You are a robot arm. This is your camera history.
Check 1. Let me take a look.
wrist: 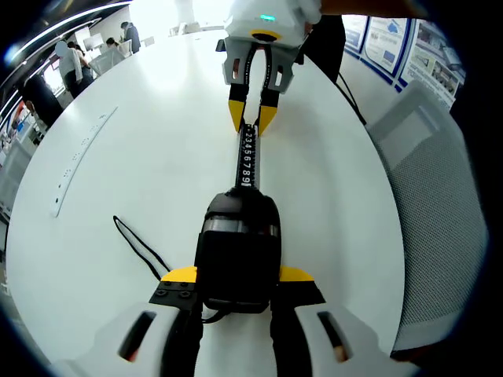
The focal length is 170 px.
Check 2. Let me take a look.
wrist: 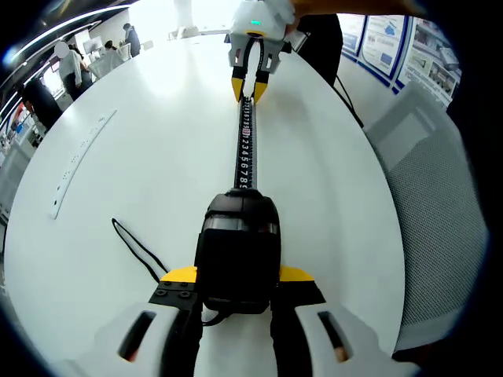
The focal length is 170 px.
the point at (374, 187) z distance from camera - 7 inches
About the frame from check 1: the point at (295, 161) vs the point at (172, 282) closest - The point at (172, 282)
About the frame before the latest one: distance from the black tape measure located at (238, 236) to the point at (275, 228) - 1 inch
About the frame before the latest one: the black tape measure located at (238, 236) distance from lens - 3 inches
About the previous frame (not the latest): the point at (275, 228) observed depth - 4 inches
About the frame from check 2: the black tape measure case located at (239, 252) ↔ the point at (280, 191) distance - 4 inches
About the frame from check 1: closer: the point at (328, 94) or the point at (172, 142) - The point at (172, 142)
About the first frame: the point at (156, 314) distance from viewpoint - 2 inches
